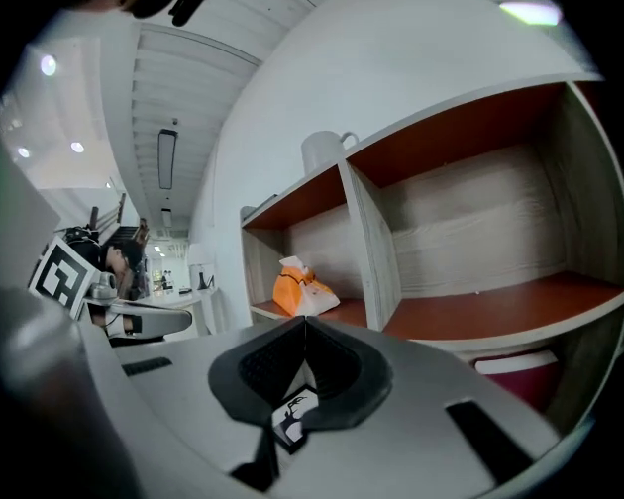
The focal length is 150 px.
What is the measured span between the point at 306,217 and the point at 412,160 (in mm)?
260

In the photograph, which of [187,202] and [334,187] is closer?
[334,187]

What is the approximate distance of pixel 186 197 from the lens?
2.49m

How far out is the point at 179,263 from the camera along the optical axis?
12.249 feet

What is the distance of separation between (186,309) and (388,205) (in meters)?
0.96

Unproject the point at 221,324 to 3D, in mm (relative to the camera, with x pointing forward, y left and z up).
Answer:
(1161, 822, -685)

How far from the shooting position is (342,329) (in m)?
0.09

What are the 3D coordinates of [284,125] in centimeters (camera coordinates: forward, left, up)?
(43.9, 9.7, 44.6)

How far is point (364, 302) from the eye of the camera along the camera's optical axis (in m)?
0.27

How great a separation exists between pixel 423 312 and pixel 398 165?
0.20 m

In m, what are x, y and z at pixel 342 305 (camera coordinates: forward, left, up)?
(0.274, -0.058, -0.107)

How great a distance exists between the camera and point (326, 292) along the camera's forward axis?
0.26m

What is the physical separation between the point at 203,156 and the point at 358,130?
2460 millimetres

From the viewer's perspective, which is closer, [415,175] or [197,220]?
[415,175]

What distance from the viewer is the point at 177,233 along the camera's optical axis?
3583mm

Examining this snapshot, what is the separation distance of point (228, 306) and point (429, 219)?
115.4cm

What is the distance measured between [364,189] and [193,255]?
124.4 cm

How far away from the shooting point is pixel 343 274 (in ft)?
1.05

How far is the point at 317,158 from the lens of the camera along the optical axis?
0.731ft

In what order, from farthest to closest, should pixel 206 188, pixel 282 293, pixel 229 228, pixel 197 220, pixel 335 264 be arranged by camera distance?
pixel 197 220, pixel 206 188, pixel 229 228, pixel 335 264, pixel 282 293

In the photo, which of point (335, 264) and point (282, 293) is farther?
point (335, 264)

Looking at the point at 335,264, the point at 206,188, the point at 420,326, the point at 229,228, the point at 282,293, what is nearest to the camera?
the point at 420,326

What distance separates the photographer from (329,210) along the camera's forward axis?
1.118 ft
